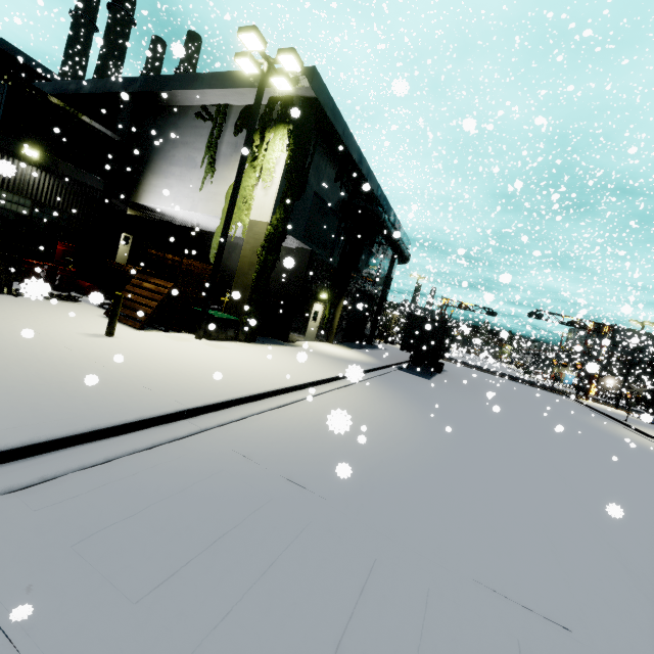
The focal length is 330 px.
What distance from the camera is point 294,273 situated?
16922 millimetres

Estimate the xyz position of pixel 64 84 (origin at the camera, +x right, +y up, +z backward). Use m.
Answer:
(-14.63, 13.54, -18.25)

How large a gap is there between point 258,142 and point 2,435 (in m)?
13.1

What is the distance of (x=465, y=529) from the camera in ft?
15.2

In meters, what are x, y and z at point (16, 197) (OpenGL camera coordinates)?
(-12.75, 5.32, -13.45)

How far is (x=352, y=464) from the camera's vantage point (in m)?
5.70

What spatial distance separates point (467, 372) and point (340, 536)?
3343cm

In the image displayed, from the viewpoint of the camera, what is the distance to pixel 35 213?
14.1 m

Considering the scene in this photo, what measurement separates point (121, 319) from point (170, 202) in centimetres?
736

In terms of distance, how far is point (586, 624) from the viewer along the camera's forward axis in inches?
136

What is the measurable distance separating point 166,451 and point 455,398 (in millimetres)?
14142

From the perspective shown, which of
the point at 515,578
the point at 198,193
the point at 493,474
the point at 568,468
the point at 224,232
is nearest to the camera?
the point at 515,578

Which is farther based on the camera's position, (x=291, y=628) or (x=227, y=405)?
(x=227, y=405)

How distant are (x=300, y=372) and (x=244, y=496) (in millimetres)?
6735

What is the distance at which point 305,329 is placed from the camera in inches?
759

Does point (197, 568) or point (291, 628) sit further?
point (197, 568)

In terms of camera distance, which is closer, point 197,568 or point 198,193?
point 197,568

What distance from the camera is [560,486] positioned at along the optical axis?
7457mm

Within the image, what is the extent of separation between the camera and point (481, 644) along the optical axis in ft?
9.49

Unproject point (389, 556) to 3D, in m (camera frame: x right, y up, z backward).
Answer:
(0.71, -2.58, -3.68)

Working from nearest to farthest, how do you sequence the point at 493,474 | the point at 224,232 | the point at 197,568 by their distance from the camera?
the point at 197,568 < the point at 493,474 < the point at 224,232

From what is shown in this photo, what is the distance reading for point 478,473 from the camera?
690cm

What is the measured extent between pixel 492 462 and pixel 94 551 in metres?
7.92
